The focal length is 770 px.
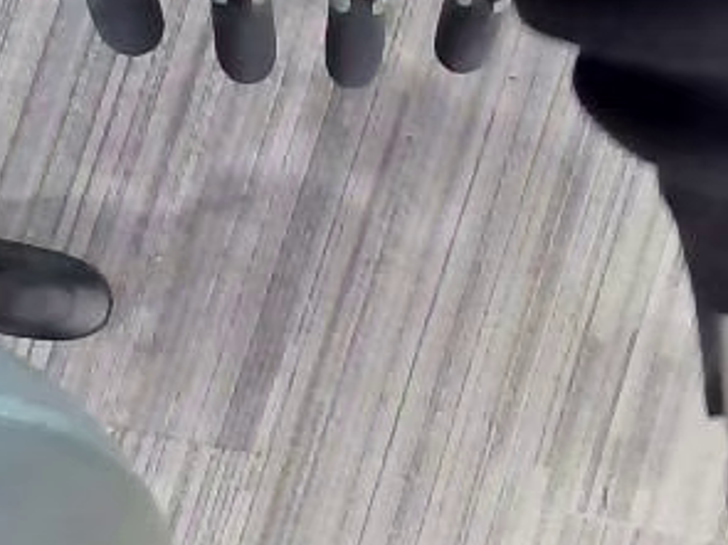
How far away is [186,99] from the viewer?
61.7cm

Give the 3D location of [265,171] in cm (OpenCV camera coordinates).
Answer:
(-8.6, -8.8, 65.4)

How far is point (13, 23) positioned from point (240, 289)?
274 millimetres

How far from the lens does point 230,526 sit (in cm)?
69.3

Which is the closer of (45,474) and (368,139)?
(45,474)

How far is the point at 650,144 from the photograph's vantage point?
0.07m

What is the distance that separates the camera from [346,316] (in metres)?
0.71

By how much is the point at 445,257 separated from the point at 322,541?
0.956 ft

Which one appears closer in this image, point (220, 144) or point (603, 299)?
point (220, 144)

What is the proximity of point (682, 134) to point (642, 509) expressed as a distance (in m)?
0.93

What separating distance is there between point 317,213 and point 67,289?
21.9cm

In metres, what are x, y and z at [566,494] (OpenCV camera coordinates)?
(0.217, 0.239, 0.852)

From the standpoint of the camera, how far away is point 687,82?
0.06 m

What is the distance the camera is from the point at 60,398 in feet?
0.60

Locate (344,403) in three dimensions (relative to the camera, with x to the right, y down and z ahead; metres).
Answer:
(-0.019, 0.121, 0.721)

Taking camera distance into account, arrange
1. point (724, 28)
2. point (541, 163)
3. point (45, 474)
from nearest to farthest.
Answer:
point (724, 28), point (45, 474), point (541, 163)

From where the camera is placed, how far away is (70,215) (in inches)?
23.63

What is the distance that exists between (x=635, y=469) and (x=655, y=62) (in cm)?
90.8

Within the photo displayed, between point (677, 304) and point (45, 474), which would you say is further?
point (677, 304)

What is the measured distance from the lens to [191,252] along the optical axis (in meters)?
0.64

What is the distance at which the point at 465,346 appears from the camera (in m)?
0.77

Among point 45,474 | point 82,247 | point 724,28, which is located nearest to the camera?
point 724,28

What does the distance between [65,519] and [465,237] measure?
63.6 cm
